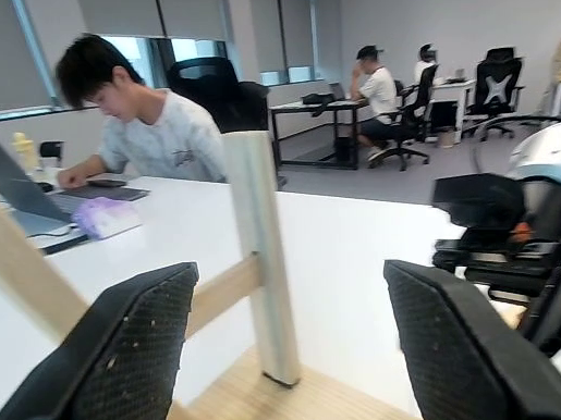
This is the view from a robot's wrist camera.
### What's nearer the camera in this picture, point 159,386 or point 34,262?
point 159,386

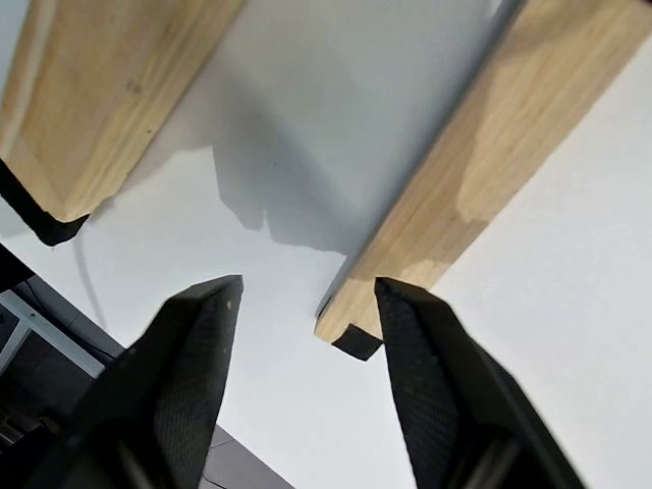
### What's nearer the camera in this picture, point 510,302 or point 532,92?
point 532,92

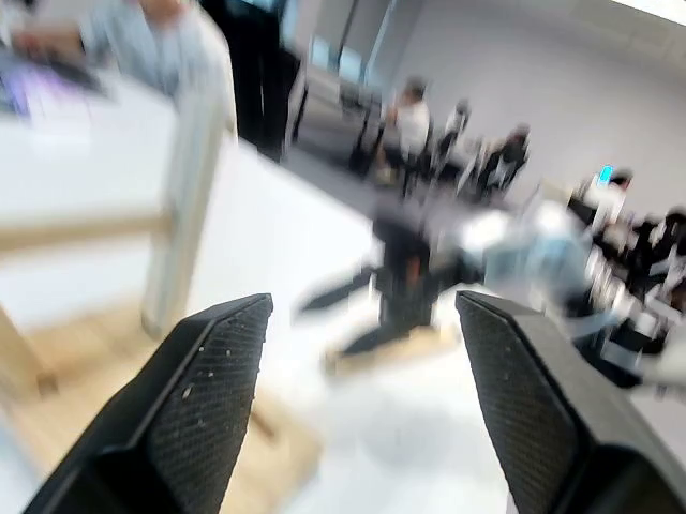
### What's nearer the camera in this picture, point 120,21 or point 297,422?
point 297,422

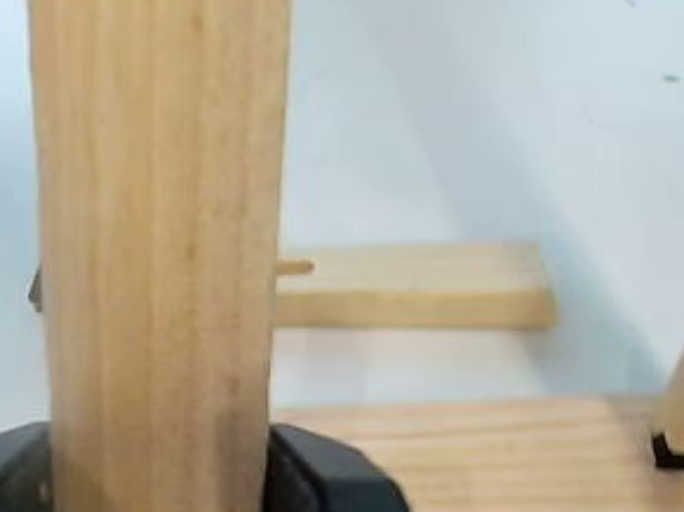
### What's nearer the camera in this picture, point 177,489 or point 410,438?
point 177,489

